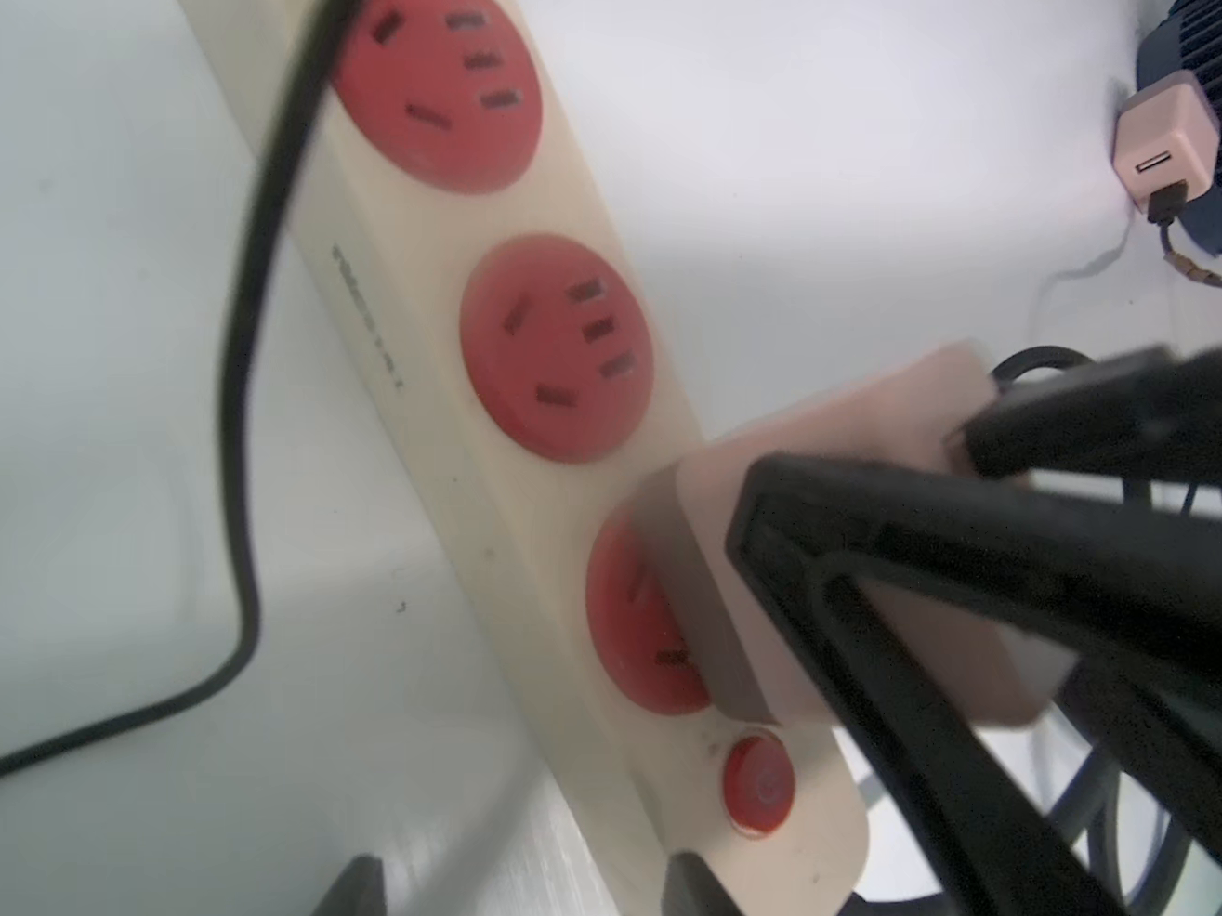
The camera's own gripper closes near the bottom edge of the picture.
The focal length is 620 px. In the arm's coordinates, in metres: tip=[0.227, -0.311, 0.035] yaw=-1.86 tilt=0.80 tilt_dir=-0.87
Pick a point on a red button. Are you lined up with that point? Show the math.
Red button: at (755, 773)
Where the gripper would land if lowered straight down: (463, 838)
Offset right in the picture ≈ 0.042 m
Offset up in the picture ≈ 0.012 m
Picture right, in the arm's axes = (cos(yaw), sin(yaw)) = (cos(-1.86), sin(-1.86)) = (-0.285, -0.958)
Picture up, in the arm's axes = (-sin(yaw), cos(yaw)) = (0.958, -0.285)
Move = offset right × picture right + offset up × picture up = 0.042 × (-0.285, -0.958) + 0.012 × (0.958, -0.285) = (0.000, -0.044) m
Goal = tip + move = (0.227, -0.311) + (0.000, -0.044) = (0.227, -0.355) m
Distance to move = √(0.000² + (-0.044)²) = 0.044 m
Lined up (within 0.02 m)? 0.044 ≥ 0.02, so no
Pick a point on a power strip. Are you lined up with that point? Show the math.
Power strip: at (458, 239)
Where the gripper would land if lowered straight down: (463, 838)
Offset right in the picture ≈ -0.015 m
Offset up in the picture ≈ 0.092 m
Picture right, in the arm's axes = (cos(yaw), sin(yaw)) = (cos(-1.86), sin(-1.86)) = (-0.285, -0.958)
Picture up, in the arm's axes = (-sin(yaw), cos(yaw)) = (0.958, -0.285)
Move = offset right × picture right + offset up × picture up = -0.015 × (-0.285, -0.958) + 0.092 × (0.958, -0.285) = (0.092, -0.012) m
Goal = tip + move = (0.227, -0.311) + (0.092, -0.012) = (0.319, -0.323) m
Distance to move = √(0.092² + (-0.012)²) = 0.093 m
Lined up (within 0.02 m)? 0.093 ≥ 0.02, so no
